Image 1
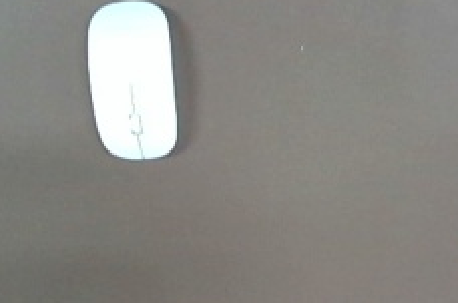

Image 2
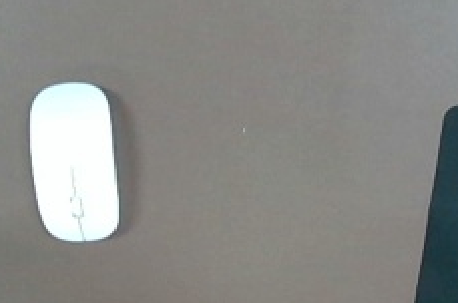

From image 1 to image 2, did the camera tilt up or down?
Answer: up
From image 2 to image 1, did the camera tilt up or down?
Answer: down
